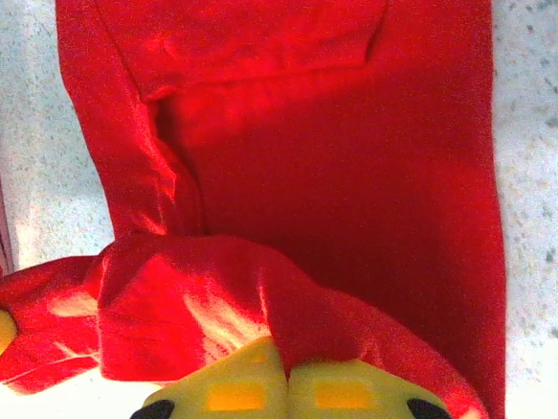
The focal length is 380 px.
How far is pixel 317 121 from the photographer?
184 millimetres

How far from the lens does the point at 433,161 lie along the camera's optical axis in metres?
0.16

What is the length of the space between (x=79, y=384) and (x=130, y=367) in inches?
9.57

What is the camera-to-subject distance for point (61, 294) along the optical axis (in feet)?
0.56

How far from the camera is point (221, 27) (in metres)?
0.20

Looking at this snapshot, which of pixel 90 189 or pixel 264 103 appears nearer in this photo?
pixel 264 103

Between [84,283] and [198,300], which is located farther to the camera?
[84,283]

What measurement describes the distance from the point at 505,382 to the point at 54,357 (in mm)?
213

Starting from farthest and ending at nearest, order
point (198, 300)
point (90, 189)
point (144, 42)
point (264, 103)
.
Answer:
point (90, 189), point (144, 42), point (264, 103), point (198, 300)

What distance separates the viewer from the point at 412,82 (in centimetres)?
15.9

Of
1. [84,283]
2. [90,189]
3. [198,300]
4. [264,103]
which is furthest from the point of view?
[90,189]

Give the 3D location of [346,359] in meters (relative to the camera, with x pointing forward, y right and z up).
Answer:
(0.078, 0.014, -0.032)

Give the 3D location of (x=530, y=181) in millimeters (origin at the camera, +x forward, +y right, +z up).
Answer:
(147, 100, 11)

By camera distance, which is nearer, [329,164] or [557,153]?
[557,153]

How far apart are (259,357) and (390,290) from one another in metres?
0.11

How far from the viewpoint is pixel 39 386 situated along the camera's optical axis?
18.9 cm

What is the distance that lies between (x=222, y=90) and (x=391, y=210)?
0.11 metres

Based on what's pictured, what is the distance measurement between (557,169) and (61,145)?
32.4 cm

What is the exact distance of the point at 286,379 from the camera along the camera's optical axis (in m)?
0.07

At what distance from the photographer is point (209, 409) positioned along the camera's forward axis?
0.06m

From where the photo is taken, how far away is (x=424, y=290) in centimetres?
16.7

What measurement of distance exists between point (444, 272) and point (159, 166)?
171 millimetres

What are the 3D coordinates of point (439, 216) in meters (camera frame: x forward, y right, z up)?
(0.161, 0.070, -0.003)
